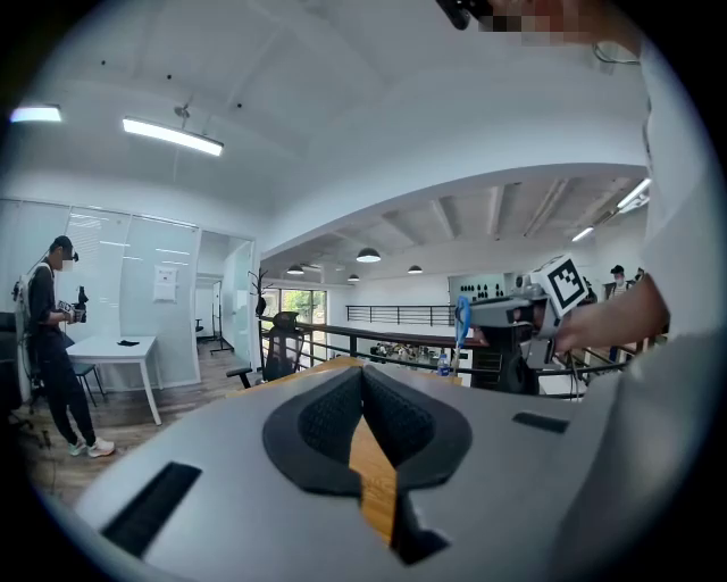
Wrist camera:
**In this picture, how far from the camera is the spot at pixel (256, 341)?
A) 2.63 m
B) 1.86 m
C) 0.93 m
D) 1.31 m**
A

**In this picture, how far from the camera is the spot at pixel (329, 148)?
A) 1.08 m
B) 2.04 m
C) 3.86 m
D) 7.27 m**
B

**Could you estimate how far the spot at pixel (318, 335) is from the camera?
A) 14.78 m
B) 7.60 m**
B

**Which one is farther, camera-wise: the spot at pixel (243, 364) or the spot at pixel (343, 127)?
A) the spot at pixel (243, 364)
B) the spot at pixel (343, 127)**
A

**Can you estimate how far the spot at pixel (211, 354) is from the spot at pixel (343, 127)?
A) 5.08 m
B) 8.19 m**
A

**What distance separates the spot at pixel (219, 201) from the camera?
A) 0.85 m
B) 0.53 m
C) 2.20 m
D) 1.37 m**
C

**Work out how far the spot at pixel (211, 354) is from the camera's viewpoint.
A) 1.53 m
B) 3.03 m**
B

